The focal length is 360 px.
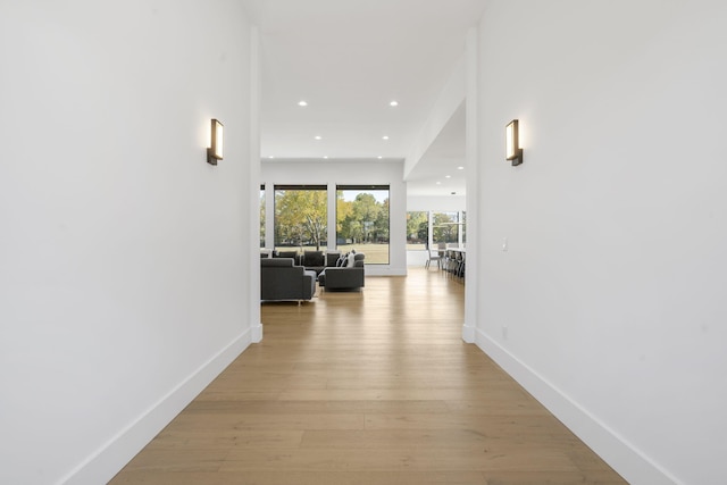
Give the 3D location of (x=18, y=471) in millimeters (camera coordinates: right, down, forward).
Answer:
(-1202, 800, 1241)

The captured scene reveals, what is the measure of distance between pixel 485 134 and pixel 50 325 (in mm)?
3652

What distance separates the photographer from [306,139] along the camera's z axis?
816 cm

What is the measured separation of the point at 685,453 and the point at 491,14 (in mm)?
3667

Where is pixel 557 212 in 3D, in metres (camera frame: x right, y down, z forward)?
(1.26, -0.19, 2.31)

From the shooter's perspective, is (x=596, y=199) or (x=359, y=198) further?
(x=359, y=198)

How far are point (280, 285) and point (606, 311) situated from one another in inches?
196

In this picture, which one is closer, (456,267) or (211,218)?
(211,218)

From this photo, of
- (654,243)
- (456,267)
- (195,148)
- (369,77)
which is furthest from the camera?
(456,267)

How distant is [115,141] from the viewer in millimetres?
1708

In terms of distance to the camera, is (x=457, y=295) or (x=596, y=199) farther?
(x=457, y=295)

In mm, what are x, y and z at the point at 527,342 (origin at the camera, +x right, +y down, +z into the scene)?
(1245, 758, 2699)

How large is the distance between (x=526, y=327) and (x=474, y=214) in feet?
4.97

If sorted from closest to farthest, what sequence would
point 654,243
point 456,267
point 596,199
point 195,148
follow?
point 654,243, point 596,199, point 195,148, point 456,267

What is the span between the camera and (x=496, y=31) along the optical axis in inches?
131

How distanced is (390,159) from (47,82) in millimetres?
9654

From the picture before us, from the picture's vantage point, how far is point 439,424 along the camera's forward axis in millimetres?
2174

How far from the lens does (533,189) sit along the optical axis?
2.66 meters

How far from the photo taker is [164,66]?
2.13 meters

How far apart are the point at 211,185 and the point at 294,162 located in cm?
822

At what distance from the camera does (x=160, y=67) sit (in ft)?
6.86

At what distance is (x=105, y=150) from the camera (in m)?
1.64

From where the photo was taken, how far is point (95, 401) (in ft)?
5.21
